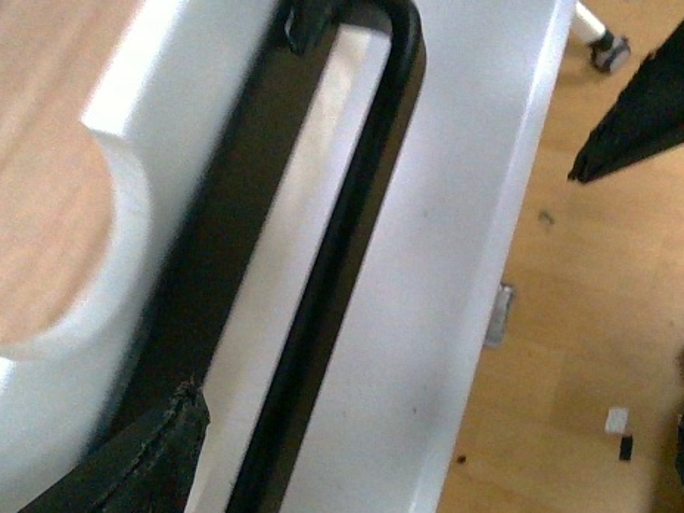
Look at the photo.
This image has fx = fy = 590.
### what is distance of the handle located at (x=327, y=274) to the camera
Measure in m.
The z-distance from the camera to the handle located at (x=327, y=274) is 0.124 m.

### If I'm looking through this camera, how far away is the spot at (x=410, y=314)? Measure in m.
Along the camera's viewing axis, the spot at (x=410, y=314) is 0.283 m out.

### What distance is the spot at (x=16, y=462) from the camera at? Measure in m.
The range from the camera to the spot at (x=16, y=462) is 0.094 m.

